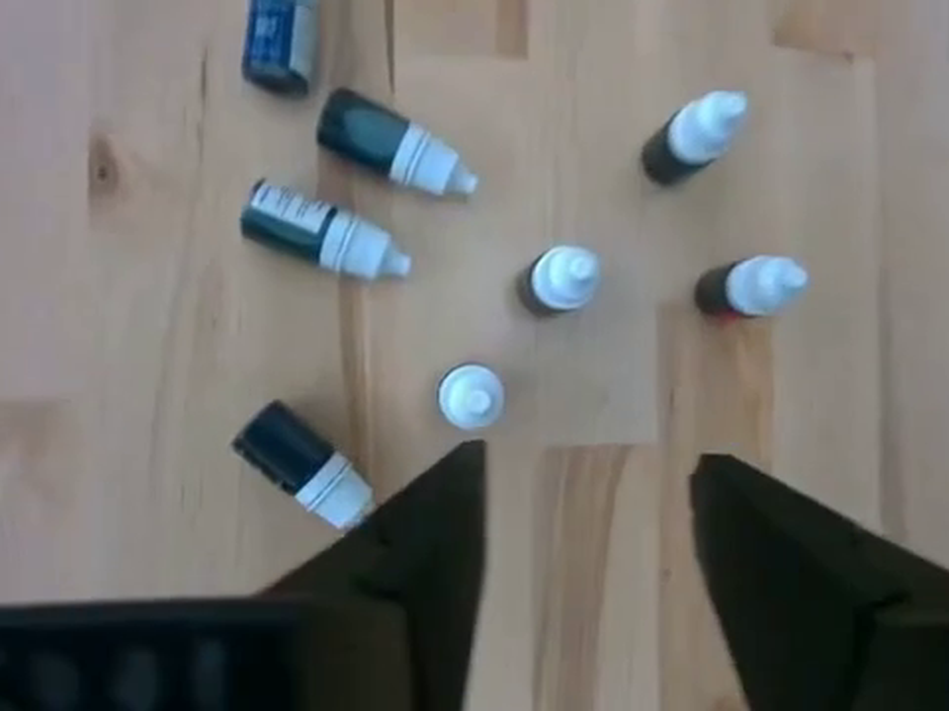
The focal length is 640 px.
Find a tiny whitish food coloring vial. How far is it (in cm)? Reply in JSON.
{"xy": [303, 465], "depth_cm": 18.0}
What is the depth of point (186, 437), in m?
0.19
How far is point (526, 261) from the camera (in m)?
0.21
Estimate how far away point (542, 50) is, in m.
0.21
